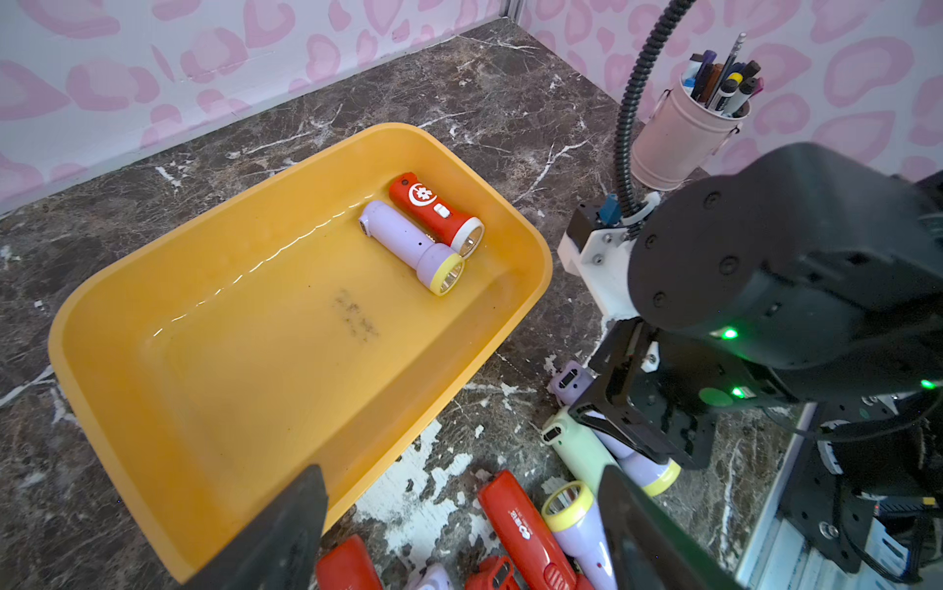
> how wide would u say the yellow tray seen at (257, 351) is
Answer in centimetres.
I'd estimate 25.0 centimetres.
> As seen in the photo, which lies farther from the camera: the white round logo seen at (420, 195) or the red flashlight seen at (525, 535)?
Probably the white round logo.
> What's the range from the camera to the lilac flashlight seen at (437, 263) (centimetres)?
The lilac flashlight seen at (437, 263) sits about 32.3 centimetres away.
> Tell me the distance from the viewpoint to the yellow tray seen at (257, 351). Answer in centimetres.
That's 30.6 centimetres.
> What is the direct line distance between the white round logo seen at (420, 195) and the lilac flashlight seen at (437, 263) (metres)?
Around 0.093 metres, point to point.
